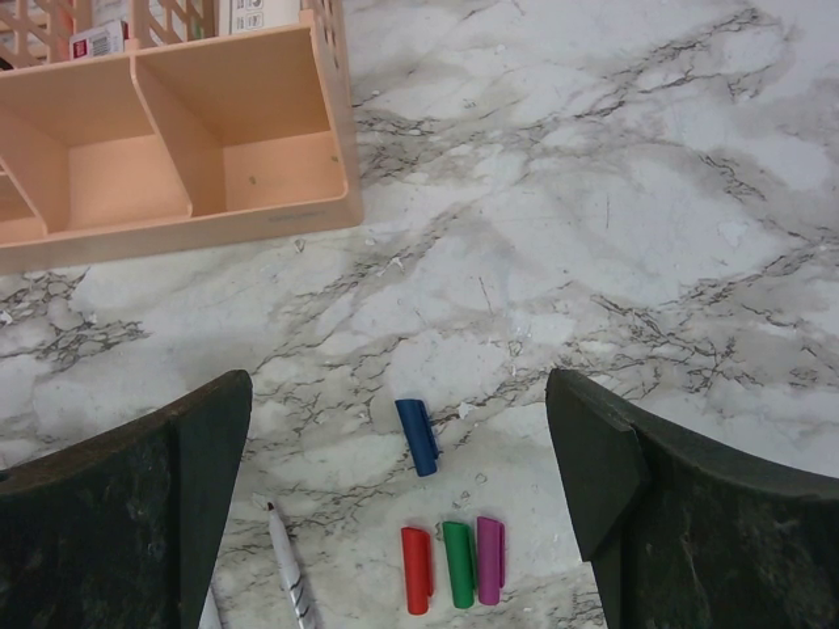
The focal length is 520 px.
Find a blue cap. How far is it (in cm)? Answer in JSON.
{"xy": [414, 418], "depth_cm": 27.1}
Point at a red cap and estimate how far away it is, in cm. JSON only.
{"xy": [414, 537], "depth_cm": 26.4}
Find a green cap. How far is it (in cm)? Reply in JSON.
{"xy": [459, 536], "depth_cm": 26.1}
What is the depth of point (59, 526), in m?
0.069
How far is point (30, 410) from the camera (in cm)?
29.8
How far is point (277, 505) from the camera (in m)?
0.279
